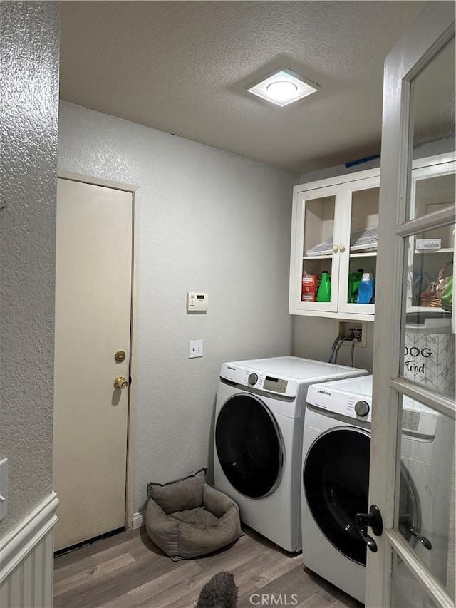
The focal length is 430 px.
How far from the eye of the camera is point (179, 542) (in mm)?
2203

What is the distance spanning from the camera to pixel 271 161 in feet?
9.86

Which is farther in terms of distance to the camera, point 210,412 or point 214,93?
point 210,412

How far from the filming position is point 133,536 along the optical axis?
95.5 inches

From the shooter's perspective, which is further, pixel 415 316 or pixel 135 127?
pixel 135 127

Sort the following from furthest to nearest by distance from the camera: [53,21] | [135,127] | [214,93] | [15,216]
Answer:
1. [135,127]
2. [214,93]
3. [53,21]
4. [15,216]

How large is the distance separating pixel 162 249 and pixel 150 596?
1748 millimetres

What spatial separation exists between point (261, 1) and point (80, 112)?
118 centimetres

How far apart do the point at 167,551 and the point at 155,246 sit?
1637 mm

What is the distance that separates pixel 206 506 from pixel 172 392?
72cm

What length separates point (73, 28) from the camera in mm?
1554

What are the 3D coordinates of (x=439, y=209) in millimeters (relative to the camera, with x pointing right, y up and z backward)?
(428, 192, -877)

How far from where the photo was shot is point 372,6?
4.62ft

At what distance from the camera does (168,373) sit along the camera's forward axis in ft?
8.55

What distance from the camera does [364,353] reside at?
2.85m

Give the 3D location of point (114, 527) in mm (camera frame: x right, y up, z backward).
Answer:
(-638, -1252, -2428)

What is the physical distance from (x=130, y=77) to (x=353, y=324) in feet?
6.55

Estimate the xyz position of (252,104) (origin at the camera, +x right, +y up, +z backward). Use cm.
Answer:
(12, 98, -212)

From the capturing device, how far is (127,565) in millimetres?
2174

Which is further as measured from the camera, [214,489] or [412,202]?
[214,489]

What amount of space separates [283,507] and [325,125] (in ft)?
6.78

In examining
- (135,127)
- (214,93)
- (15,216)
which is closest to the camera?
(15,216)

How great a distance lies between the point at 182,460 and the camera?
2697mm
